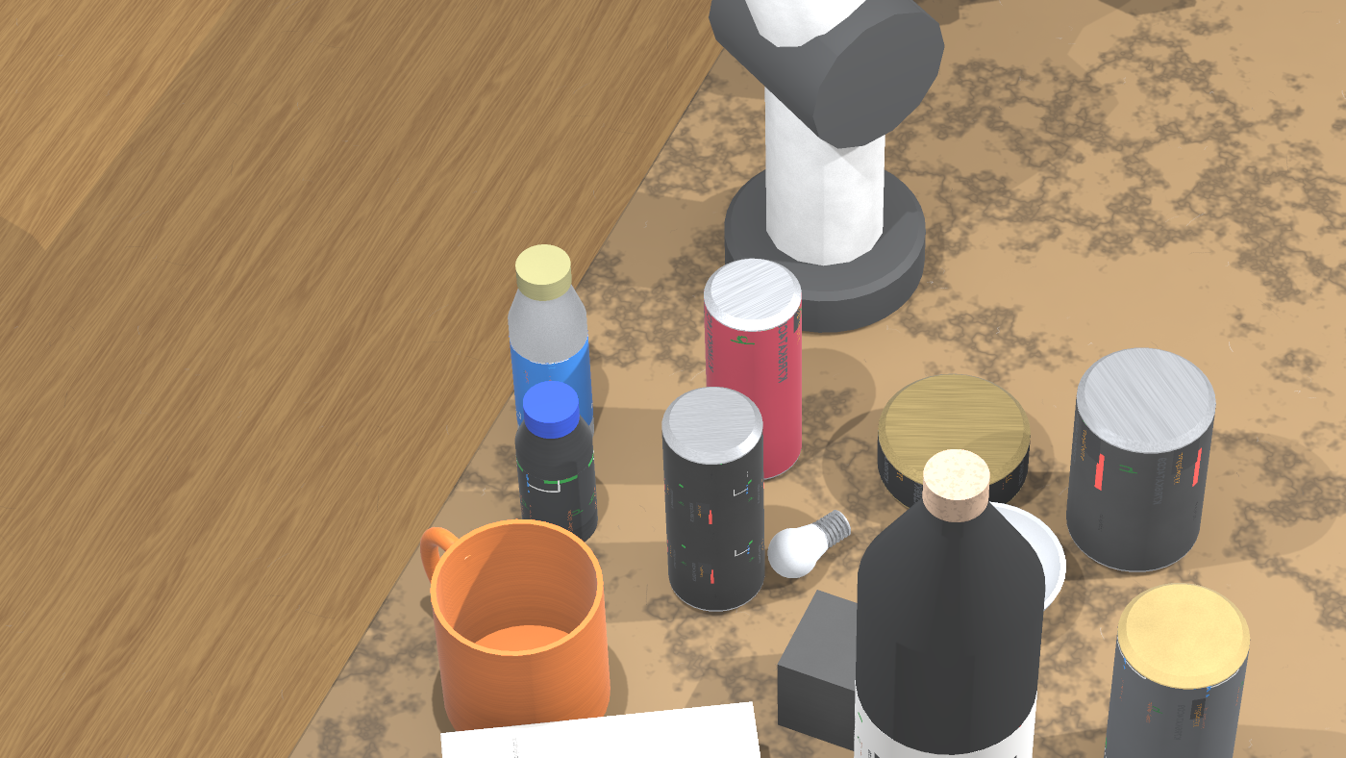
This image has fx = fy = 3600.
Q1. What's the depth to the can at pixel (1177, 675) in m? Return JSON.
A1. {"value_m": 1.8}

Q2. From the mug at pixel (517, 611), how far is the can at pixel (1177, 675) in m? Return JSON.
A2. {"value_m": 0.4}

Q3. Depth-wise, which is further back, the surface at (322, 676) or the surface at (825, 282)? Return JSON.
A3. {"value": "surface at (322, 676)"}

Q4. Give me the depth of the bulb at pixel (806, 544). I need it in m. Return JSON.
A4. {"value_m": 2.0}

